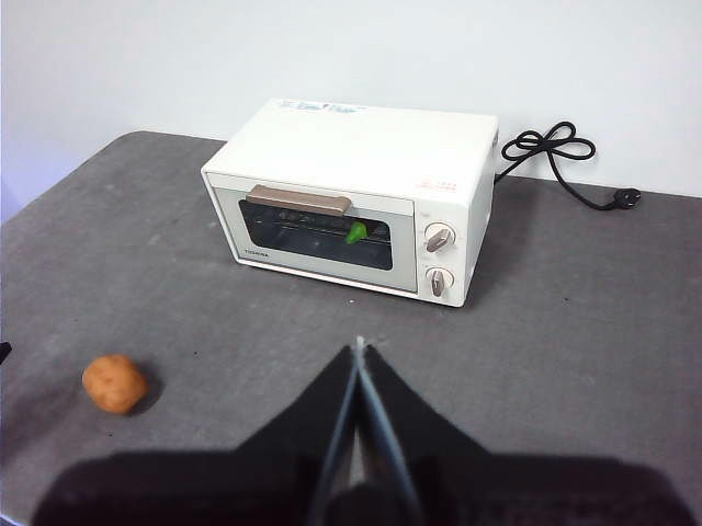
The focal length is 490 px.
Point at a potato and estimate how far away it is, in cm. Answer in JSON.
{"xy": [113, 382], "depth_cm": 59.8}
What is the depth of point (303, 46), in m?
0.911
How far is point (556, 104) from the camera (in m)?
0.820
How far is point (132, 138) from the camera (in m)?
1.162
